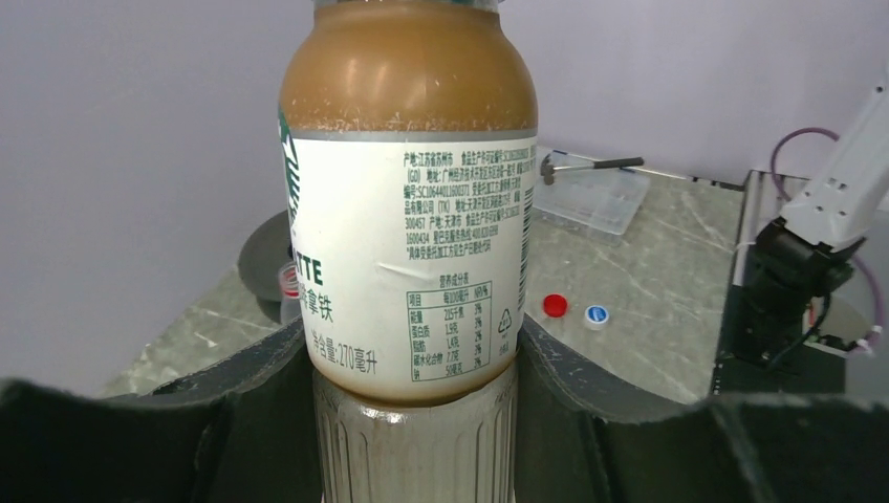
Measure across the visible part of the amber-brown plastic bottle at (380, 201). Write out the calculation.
True size ≈ 4.6 cm
Endpoints: (289, 201), (530, 201)
Apparent size = 530 - 289 = 241 px
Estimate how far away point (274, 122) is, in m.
0.749
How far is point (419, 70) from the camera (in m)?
0.072
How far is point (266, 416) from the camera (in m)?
0.079
